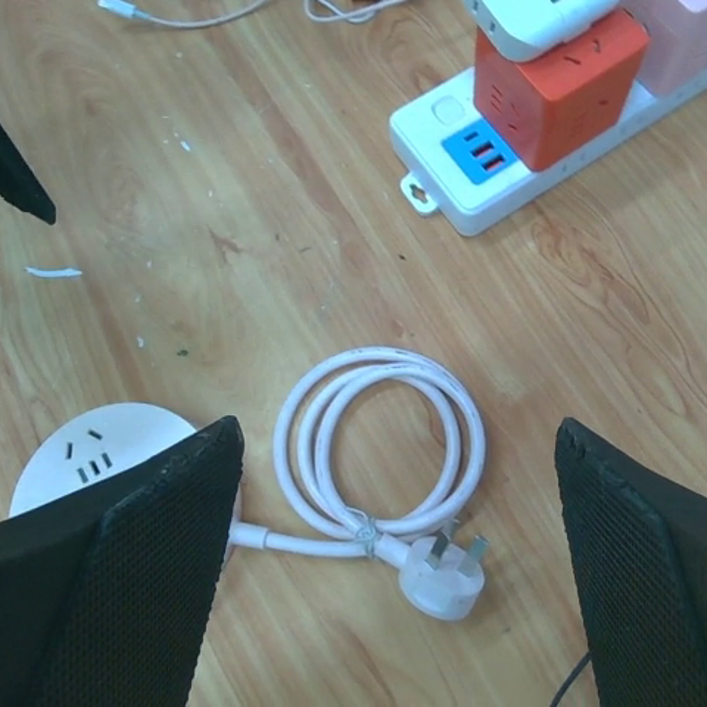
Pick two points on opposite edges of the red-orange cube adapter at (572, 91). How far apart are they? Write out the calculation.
True size ≈ 7.9 cm
Opposite edges: (476, 105), (633, 83)
Size in the image = √((633 - 476)² + (105 - 83)²) = 159 px
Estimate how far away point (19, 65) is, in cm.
40.7
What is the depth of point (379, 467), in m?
0.321
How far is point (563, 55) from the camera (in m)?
0.284
